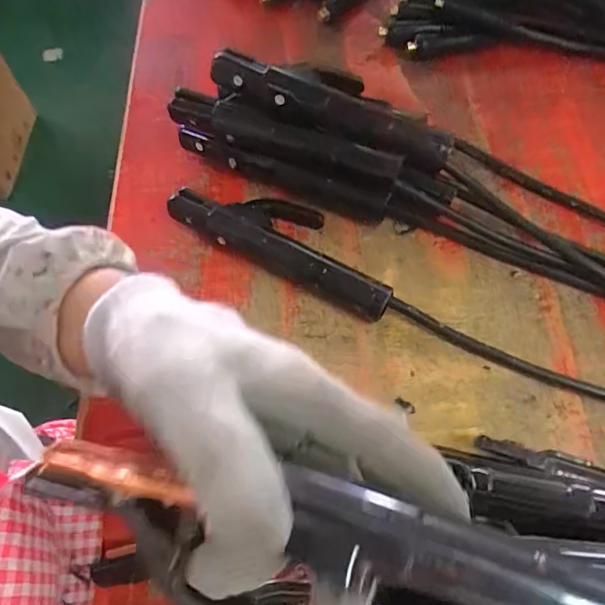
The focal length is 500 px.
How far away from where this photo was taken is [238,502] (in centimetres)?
15.3

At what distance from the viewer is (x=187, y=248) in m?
0.417

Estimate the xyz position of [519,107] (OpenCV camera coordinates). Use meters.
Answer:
(0.198, -0.178, 0.451)

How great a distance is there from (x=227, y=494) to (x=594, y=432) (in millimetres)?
292

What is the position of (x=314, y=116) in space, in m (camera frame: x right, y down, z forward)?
(0.009, -0.141, 0.374)

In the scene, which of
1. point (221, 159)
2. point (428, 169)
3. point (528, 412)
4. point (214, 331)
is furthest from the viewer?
point (221, 159)

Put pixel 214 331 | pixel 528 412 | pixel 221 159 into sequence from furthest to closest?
pixel 221 159 > pixel 528 412 > pixel 214 331

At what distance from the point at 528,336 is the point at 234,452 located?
0.288 metres

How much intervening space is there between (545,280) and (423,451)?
26.6cm

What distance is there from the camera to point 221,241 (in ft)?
1.270

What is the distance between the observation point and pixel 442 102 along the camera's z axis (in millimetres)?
473

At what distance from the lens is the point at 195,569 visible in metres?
0.163

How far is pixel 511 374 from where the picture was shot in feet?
1.173

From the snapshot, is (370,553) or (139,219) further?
(139,219)

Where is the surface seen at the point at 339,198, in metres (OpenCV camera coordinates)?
(0.031, -0.087, 0.414)

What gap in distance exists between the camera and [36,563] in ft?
0.726

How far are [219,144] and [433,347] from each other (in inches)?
9.50

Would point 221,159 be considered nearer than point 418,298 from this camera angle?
No

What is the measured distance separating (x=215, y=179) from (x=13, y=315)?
0.243m

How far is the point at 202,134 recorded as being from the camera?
418mm

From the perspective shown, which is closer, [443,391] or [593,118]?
[443,391]

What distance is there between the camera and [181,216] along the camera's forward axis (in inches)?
15.71

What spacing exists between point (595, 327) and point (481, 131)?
0.670 feet
